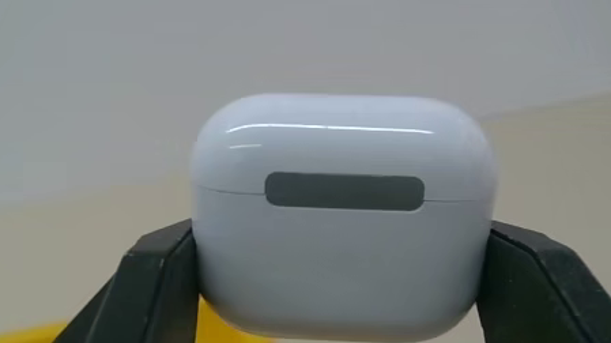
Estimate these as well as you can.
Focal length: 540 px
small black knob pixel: No small black knob in this image
